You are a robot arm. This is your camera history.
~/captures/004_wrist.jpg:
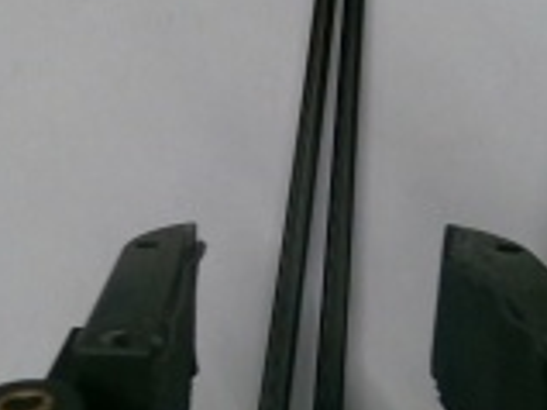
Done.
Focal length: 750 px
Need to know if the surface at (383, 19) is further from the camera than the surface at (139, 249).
Yes.
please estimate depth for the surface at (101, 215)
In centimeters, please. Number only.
15.3
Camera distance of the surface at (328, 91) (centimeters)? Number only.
16.5
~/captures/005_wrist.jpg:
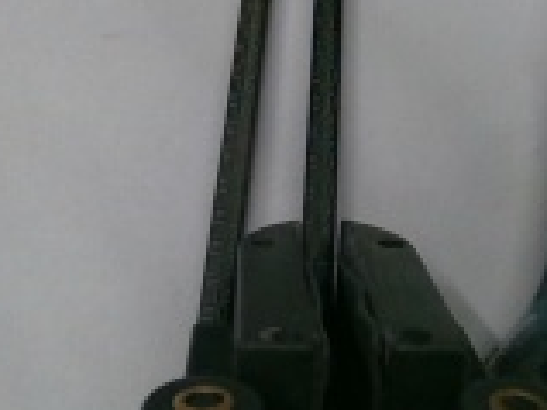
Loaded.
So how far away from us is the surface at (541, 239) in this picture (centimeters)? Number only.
11.4
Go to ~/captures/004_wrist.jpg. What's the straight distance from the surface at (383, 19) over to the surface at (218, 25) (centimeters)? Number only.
3.8
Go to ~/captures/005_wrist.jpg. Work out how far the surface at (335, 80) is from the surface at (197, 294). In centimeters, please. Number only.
4.2
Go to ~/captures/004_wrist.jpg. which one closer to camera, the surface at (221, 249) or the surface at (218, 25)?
surface at (221, 249)
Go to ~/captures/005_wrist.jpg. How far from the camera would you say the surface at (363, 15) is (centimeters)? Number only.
12.8
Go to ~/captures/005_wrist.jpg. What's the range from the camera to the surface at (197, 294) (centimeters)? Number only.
11.1
